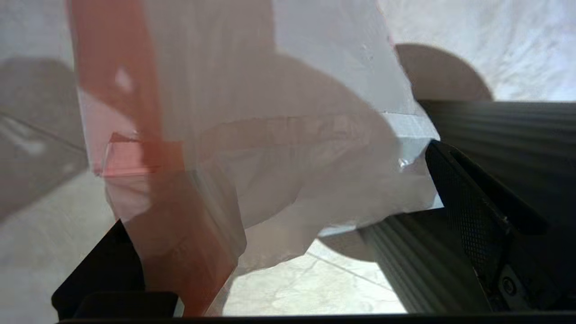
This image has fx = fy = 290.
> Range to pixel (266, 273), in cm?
39.0 centimetres.
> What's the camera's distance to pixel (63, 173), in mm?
310 millimetres.
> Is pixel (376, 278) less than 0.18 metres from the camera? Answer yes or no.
No.
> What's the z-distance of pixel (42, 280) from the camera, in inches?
13.4 inches.
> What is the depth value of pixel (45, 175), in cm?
30.8 centimetres.
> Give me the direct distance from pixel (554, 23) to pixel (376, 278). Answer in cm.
37.8 centimetres.
